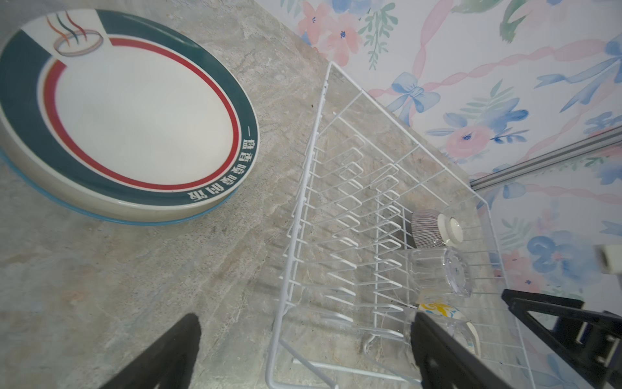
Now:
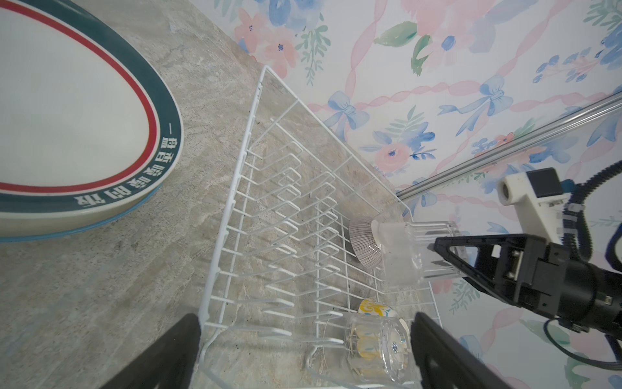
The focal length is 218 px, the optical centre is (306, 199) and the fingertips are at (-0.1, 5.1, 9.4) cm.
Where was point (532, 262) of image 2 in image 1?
out of view
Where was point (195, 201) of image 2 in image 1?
[267, 193]
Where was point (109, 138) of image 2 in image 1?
[206, 143]
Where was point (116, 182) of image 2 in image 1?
[212, 180]
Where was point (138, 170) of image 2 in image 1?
[227, 169]
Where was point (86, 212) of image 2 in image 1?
[195, 205]
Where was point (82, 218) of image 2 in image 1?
[193, 209]
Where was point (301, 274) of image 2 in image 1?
[360, 265]
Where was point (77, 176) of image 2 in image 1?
[187, 176]
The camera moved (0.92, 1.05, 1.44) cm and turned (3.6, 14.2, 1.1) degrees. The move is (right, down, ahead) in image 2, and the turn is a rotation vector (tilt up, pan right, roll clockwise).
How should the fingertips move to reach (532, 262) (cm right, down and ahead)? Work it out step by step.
Same point in image 1: out of view, so can't triangulate
Depth ≈ 20.4 cm
Right of the camera ≈ 21.3 cm
Down from the camera ≈ 5.5 cm
Offset = (right, down, depth) - fingertips = (21.3, 5.5, 20.4) - (-0.1, 5.1, 9.4) = (21.4, 0.4, 11.0) cm
Between the fingers? no
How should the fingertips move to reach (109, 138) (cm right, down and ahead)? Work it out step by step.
Same point in image 1: (206, 143)
Lens distortion: small
Corrected for the turn = (206, 143) rotated by (-3.6, -14.2, -1.1) degrees = (132, 152)
Shift in x = 132 - 109 = 23 px
Pixels from centre = 132 - 306 = -174 px
Depth = (focal length × move right - pixels from centre × move ahead) / shift = (218 × 0.92 - (-174) × 1.44) / 23 = (200.56 - (-250.56)) / 23 = 451.12 / 23 = 19.6 cm
Right of the camera ≈ -17.7 cm
Down from the camera ≈ -5.2 cm
Offset = (right, down, depth) - fingertips = (-17.7, -5.2, 19.6) - (-0.1, 5.1, 9.4) = (-17.6, -10.3, 10.2) cm
Between the fingers? no
